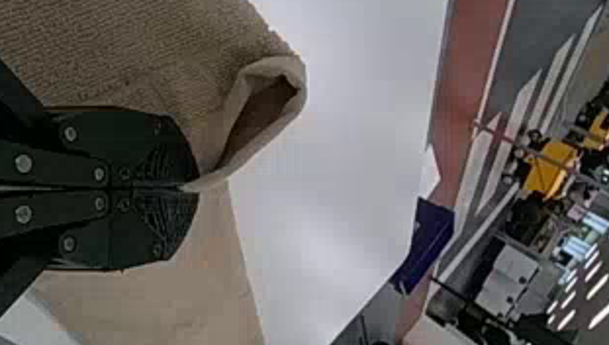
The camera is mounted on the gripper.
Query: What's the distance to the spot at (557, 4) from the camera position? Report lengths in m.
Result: I'd estimate 3.711 m.
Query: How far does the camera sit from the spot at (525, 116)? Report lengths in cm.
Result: Maybe 487.9 cm.
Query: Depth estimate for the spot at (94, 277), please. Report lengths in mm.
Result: 358 mm or so.
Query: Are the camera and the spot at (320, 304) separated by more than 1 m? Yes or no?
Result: no
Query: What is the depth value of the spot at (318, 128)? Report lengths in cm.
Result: The depth is 49.0 cm.
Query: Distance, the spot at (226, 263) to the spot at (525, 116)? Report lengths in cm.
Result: It comes to 524.2 cm.
